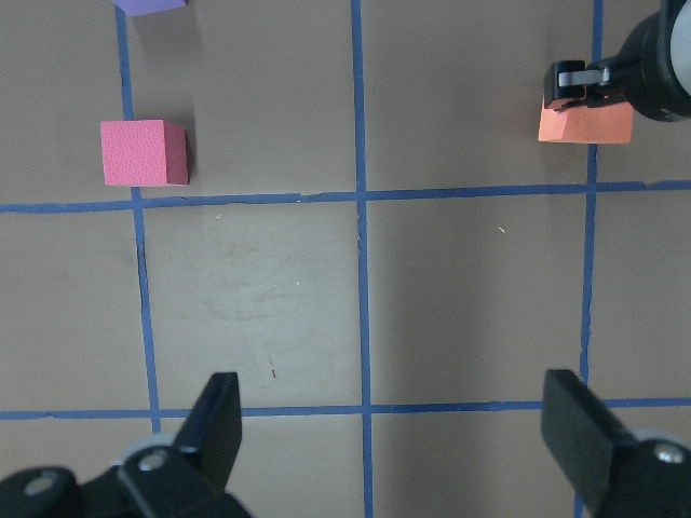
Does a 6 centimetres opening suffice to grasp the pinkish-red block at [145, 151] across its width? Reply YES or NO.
NO

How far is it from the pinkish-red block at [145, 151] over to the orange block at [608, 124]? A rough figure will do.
around 42 centimetres

